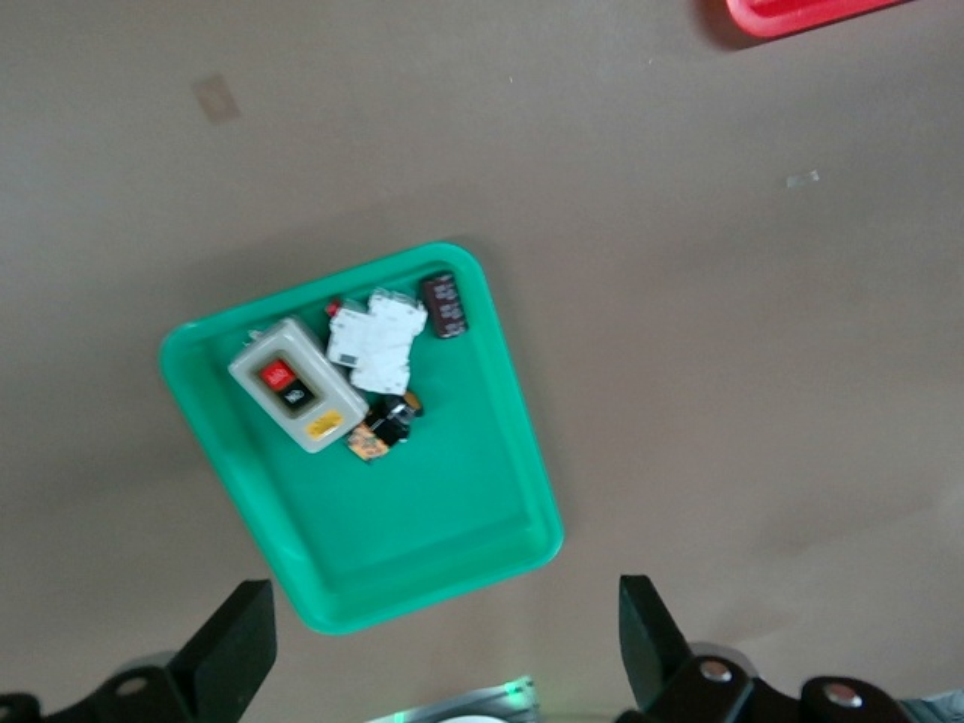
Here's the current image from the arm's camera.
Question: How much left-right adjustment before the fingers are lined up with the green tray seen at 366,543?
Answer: left: 10.7cm

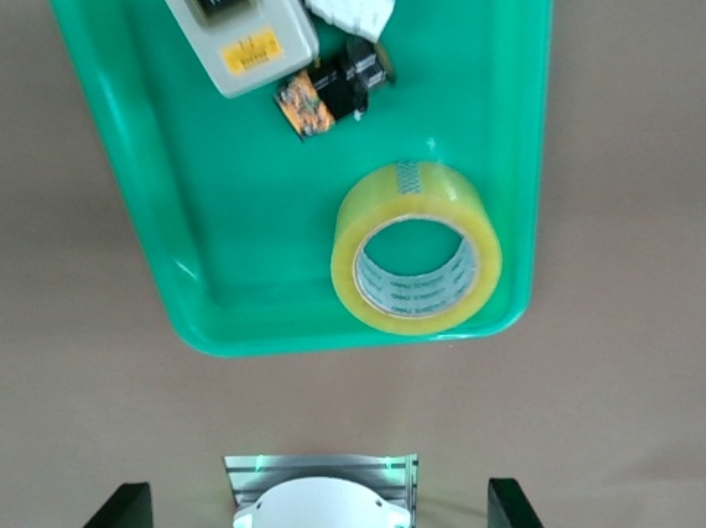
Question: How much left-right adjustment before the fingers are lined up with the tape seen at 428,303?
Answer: right: 5.9cm

